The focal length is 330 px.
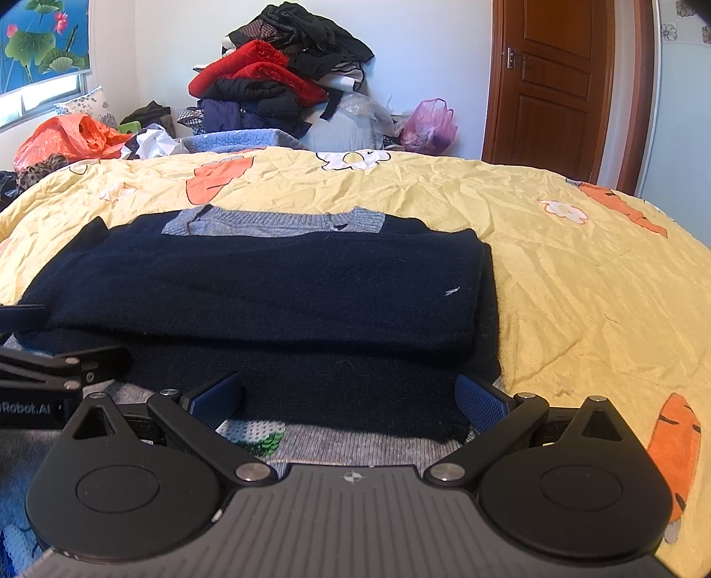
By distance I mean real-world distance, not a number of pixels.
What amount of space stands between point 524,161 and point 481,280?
6.953ft

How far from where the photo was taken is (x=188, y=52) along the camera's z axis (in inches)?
66.56

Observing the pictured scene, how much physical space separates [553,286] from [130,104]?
2.917 metres

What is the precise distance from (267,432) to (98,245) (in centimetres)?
27.1

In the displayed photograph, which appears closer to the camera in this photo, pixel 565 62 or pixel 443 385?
pixel 443 385

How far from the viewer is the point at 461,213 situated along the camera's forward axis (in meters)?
0.299

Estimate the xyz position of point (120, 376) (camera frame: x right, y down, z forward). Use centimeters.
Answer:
(-12.2, 4.2, 13.9)

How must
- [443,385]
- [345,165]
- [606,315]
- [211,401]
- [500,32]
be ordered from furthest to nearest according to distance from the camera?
[500,32] → [345,165] → [606,315] → [443,385] → [211,401]

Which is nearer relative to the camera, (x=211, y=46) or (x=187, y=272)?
(x=187, y=272)

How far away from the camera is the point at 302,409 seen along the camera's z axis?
0.132 meters

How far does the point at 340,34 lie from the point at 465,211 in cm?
187.0

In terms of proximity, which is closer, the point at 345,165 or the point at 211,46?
the point at 345,165

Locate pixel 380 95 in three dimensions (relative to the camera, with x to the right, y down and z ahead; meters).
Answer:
(0.176, -1.255, 1.786)

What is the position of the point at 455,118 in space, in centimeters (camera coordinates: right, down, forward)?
(64.4, -111.2, 177.9)

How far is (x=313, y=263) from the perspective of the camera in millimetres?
200

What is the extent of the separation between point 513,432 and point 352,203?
0.281m

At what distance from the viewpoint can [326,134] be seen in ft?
4.802

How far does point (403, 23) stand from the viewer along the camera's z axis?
1.466m

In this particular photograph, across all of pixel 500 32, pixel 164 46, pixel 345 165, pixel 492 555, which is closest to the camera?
pixel 492 555

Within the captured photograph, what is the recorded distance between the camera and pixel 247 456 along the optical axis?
0.061 meters

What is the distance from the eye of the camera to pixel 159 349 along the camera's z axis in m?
0.153

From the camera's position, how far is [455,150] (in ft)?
6.245

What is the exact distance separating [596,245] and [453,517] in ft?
1.059
